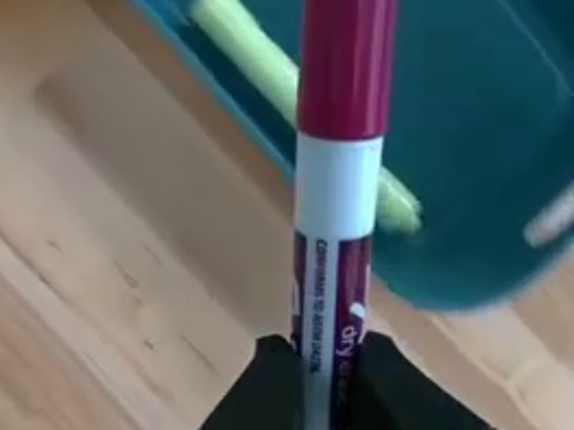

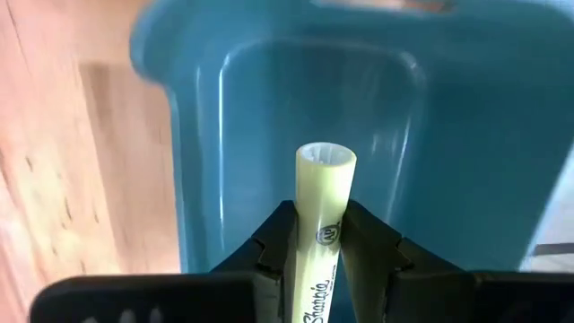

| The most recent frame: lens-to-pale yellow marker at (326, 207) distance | 9.1 centimetres |
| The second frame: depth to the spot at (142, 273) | 18.6 centimetres |
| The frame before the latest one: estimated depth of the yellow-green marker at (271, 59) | 27.9 centimetres |
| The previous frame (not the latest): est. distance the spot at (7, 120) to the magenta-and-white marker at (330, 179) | 22.7 centimetres |
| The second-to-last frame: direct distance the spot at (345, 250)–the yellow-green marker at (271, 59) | 19.5 centimetres |
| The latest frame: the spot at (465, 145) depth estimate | 14.1 centimetres |
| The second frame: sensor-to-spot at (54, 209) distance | 16.1 centimetres |
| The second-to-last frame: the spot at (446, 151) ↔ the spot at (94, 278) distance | 15.3 centimetres |
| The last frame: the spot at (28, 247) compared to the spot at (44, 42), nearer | The spot at (44, 42) |
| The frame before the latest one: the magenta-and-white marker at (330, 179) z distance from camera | 9.2 centimetres |
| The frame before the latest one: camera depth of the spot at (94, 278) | 28.6 centimetres |
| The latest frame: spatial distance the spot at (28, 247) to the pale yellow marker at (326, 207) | 18.3 centimetres |
